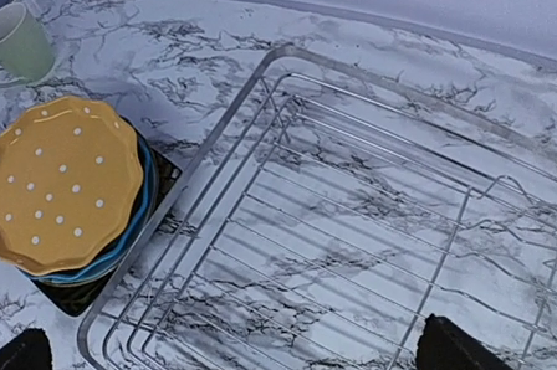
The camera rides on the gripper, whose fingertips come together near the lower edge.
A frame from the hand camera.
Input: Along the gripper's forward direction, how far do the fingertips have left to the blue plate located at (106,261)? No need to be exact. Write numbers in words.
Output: two hundred twenty-five millimetres
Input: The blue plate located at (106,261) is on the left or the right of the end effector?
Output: left
